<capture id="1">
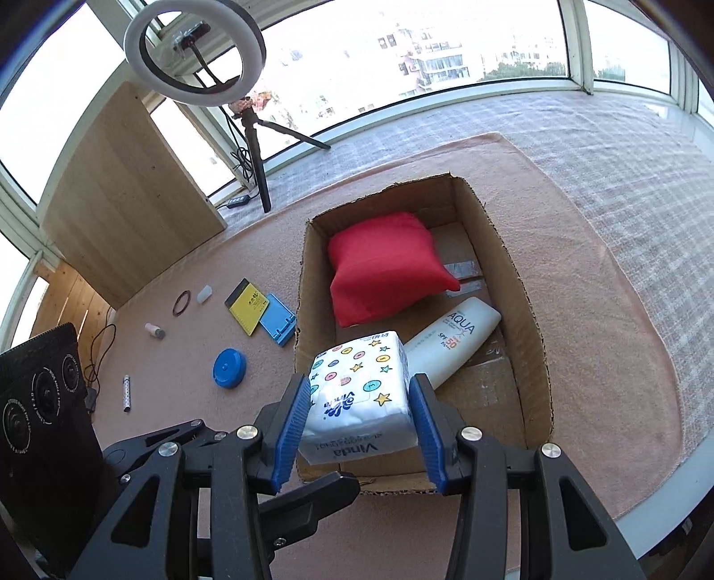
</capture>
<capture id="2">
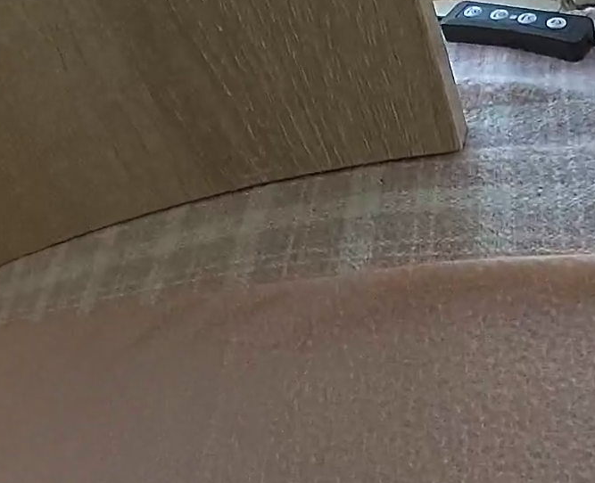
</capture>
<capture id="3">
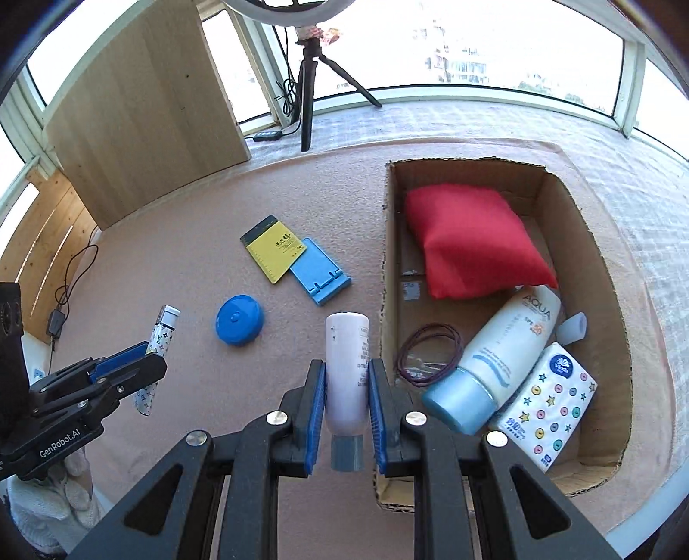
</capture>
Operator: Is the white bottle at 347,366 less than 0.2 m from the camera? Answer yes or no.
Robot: Yes
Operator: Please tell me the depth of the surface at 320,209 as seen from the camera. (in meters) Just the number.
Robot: 0.295
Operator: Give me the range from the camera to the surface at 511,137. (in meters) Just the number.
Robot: 0.310
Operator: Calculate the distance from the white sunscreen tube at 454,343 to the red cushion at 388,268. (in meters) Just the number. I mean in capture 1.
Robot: 0.079
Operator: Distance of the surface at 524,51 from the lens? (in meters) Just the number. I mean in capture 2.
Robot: 0.218
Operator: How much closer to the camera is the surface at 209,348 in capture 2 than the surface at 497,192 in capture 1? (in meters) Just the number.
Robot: 0.094
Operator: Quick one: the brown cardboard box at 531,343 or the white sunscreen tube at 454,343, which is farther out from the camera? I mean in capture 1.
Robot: white sunscreen tube
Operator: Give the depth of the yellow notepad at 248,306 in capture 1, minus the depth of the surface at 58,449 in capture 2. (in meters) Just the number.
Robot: 0.135
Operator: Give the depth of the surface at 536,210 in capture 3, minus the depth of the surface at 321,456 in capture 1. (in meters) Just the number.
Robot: 0.102
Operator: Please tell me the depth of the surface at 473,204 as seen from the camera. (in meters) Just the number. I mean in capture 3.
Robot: 0.189
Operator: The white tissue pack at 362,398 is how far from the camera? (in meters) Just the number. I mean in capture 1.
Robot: 0.114
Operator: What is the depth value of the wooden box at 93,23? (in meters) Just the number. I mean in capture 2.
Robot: 0.198
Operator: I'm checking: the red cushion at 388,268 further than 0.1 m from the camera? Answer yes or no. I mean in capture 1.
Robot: Yes
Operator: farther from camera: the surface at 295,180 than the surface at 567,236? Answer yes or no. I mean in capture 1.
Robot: Yes
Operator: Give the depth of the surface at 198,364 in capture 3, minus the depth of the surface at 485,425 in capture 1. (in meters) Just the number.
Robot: 0.051
